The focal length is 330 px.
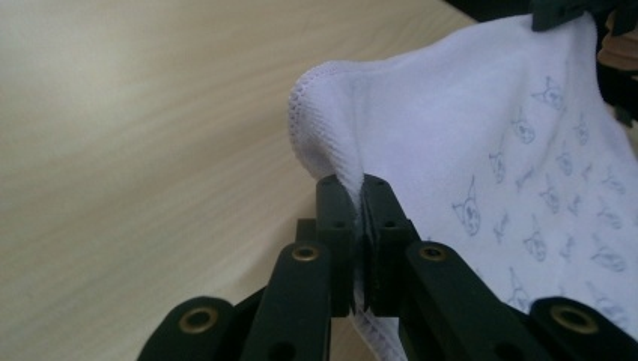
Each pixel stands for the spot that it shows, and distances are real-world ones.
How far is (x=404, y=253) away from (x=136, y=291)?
0.122 m

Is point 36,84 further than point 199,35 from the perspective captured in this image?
No

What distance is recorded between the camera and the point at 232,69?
0.245 m

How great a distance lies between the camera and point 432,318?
57 millimetres

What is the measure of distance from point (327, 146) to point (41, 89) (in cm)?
17.7

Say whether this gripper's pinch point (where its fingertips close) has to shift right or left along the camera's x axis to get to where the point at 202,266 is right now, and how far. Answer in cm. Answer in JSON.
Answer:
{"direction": "left", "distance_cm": 6.5}

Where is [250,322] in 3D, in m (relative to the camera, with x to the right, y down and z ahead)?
(-0.014, 0.028, 0.065)

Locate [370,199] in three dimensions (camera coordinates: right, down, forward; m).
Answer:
(0.014, 0.005, 0.092)

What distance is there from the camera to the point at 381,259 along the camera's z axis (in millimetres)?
77

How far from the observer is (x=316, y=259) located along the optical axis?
69 millimetres

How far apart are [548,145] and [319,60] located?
7.54 inches

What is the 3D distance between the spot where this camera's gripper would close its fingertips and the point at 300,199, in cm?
8.3

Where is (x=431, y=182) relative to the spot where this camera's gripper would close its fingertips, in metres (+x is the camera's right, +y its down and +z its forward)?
(0.046, -0.006, 0.048)

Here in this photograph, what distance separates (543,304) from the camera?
57mm

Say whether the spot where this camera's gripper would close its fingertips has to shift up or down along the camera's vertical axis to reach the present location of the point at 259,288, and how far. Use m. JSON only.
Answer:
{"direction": "down", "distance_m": 0.044}

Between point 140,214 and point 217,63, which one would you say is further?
point 217,63

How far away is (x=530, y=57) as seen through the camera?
0.247 metres

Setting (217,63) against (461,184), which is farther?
(217,63)

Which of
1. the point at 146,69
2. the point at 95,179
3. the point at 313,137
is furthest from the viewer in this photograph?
the point at 146,69

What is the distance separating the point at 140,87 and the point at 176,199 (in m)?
0.087

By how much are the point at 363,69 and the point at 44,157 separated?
6.46 inches

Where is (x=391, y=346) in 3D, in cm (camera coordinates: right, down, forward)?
(2.2, 5.0, 9.9)

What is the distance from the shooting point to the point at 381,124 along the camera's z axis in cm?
16.5

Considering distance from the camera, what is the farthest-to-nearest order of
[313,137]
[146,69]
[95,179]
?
[146,69]
[95,179]
[313,137]

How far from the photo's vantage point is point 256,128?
0.217 metres

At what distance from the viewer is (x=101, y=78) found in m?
0.200

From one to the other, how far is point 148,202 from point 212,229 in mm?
35
